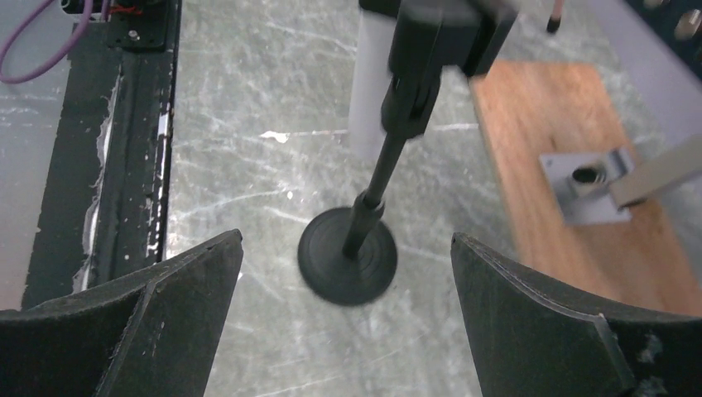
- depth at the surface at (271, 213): 16.0 inches
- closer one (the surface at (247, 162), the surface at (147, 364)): the surface at (147, 364)
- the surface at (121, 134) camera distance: 16.5 inches
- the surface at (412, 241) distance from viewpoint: 16.4 inches
